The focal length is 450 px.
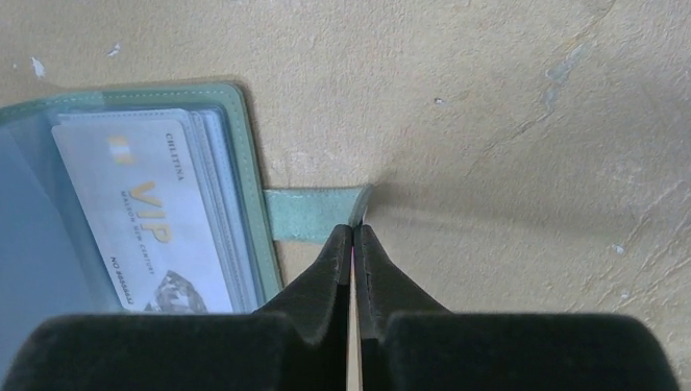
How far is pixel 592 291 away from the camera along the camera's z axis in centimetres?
16.0

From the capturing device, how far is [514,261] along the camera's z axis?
6.40 inches

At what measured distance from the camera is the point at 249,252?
17.8 cm

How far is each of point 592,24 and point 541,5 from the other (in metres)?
0.01

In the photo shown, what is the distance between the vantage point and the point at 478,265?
6.57 inches

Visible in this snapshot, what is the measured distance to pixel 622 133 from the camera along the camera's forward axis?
0.13m

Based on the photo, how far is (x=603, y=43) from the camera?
0.410 ft

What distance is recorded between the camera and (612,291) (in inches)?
6.24

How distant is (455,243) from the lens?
16.5 cm

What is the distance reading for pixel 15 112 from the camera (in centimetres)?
16.9

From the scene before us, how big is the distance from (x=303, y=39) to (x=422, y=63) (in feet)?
0.13

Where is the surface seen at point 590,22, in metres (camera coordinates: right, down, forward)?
(0.069, -0.049, 0.124)

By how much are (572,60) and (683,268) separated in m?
0.08

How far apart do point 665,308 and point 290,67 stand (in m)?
0.15

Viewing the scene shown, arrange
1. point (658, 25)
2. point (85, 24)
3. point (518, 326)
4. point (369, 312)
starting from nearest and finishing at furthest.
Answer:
point (518, 326), point (369, 312), point (658, 25), point (85, 24)

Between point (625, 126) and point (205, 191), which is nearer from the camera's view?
point (625, 126)

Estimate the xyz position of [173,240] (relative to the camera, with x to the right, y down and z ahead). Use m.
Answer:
(-0.067, 0.018, 0.179)

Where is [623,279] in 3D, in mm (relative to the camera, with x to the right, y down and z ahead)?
(97, 30, 155)

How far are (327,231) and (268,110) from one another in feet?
0.17

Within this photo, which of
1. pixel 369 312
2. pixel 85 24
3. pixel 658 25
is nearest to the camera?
pixel 369 312

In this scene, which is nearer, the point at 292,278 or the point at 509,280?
the point at 509,280
